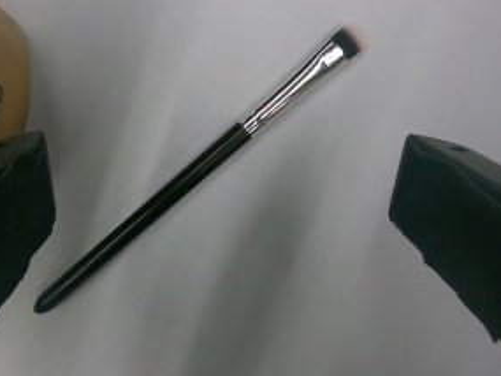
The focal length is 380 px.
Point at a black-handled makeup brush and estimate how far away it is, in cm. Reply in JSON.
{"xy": [341, 48], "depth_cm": 12.8}
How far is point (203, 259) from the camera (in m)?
0.142
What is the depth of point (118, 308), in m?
0.146
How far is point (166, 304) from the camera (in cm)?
14.4
